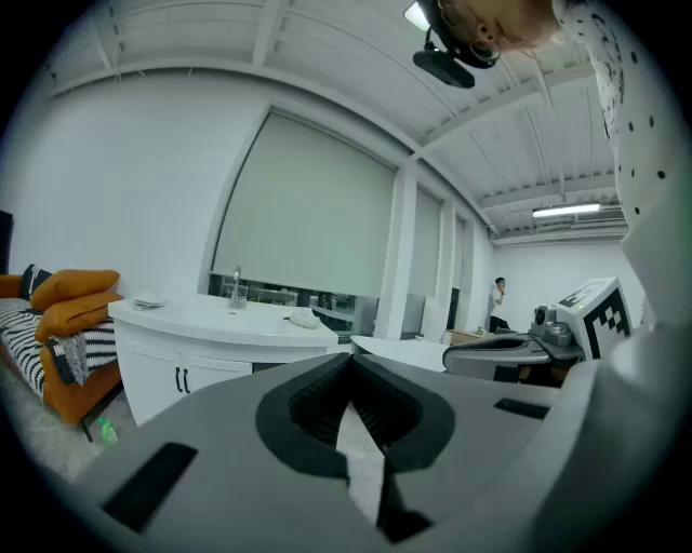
The difference in camera distance, the faucet near 236,286 minus the white sink cabinet near 204,329, is 0.4m.
In camera coordinates, the point at 308,178 has a depth of 1.3m.
The distance from the faucet near 236,286 to the white sink cabinet near 204,329 is 0.5m.
